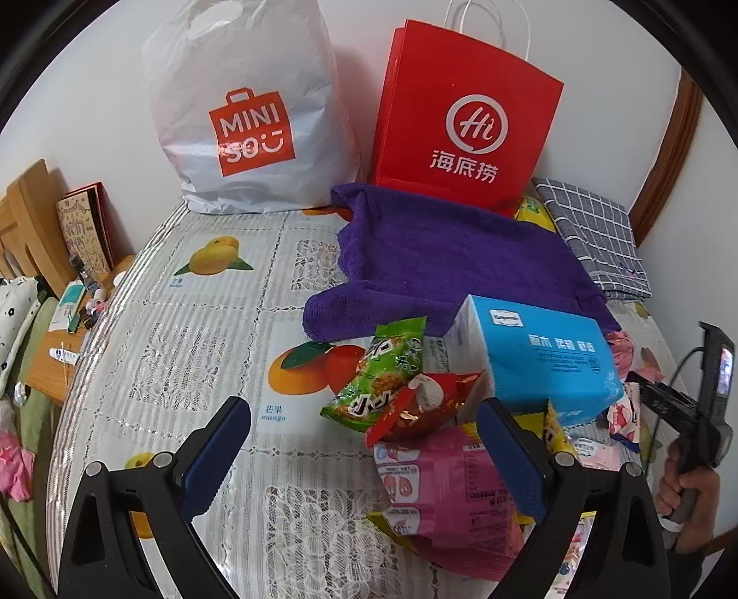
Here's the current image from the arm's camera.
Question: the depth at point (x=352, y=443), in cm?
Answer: about 17.1 cm

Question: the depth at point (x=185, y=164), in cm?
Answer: about 25.5 cm

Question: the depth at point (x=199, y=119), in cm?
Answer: about 21.8 cm

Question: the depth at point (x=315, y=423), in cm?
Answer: about 17.6 cm

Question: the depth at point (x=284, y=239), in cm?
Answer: about 29.5 cm

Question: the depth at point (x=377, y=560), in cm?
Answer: about 12.1 cm

